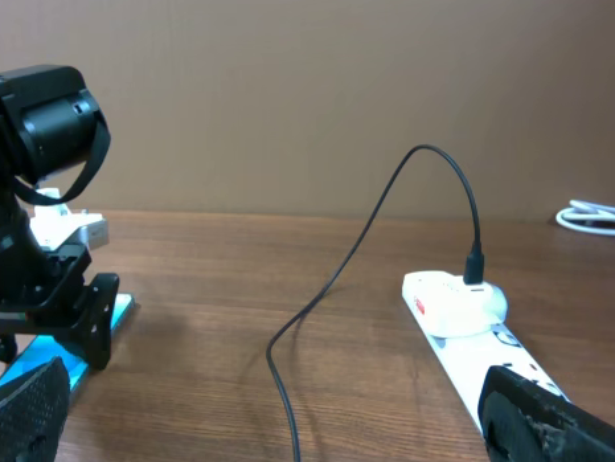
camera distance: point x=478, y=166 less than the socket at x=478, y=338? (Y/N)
N.

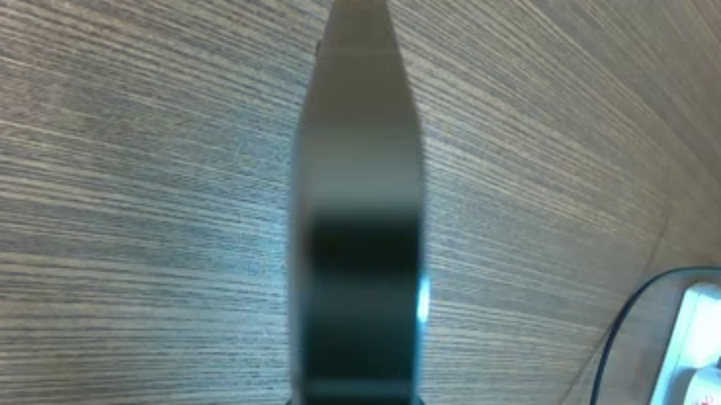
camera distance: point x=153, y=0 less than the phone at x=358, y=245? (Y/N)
N.

